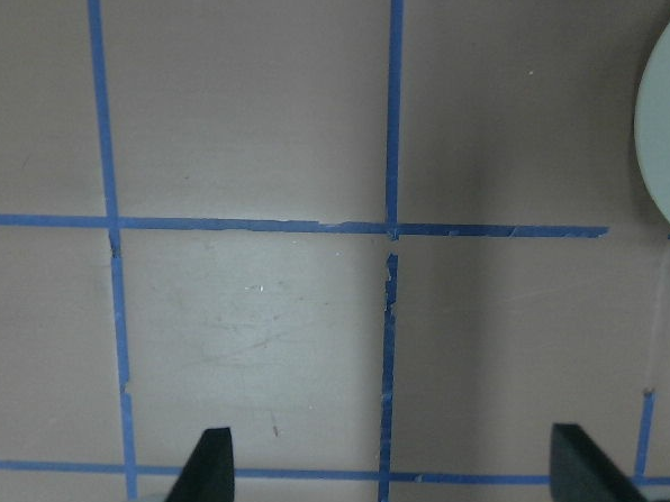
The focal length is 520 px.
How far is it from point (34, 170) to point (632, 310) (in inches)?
20.89

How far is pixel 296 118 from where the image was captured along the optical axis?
43.1cm

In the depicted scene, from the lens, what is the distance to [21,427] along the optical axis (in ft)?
1.622

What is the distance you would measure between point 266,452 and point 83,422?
0.568 ft

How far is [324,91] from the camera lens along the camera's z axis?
42.6 centimetres

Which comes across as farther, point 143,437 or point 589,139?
point 143,437

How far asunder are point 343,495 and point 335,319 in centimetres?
17.7

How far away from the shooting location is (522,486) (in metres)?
0.491

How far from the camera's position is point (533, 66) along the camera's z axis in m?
0.416

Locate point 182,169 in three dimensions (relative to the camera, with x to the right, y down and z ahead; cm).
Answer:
(-12.8, -6.9, 44.2)

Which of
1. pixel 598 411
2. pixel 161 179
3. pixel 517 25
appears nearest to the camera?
pixel 517 25

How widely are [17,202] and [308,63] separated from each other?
0.275 m

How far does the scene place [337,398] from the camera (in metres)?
0.479

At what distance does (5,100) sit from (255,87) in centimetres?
20.8

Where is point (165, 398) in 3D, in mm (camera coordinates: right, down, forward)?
(-156, 136, 484)

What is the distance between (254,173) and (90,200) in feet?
0.469

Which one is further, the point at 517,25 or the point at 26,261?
the point at 26,261

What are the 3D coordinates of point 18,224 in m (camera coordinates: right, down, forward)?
(-0.273, -0.023, 0.455)

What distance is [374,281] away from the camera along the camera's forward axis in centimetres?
45.6

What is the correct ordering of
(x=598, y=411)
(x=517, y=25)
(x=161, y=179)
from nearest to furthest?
(x=517, y=25)
(x=161, y=179)
(x=598, y=411)

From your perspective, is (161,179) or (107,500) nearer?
(161,179)

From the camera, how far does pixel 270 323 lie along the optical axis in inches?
18.35

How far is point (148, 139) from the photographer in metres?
0.438
